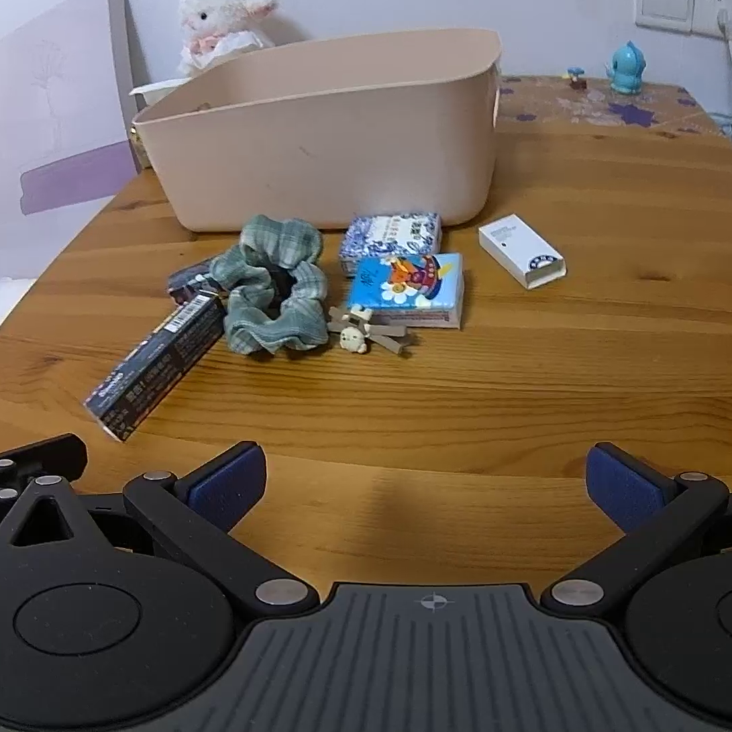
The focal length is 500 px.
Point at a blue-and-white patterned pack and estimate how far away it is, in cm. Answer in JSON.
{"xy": [393, 235], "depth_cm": 33.2}
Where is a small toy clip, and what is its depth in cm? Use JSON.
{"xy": [363, 333], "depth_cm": 28.3}
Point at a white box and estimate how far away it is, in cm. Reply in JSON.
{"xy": [524, 252], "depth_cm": 31.9}
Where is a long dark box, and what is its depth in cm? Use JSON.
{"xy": [158, 367], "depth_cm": 27.1}
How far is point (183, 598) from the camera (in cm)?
5.1
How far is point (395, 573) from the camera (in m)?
0.194
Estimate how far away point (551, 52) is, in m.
0.631
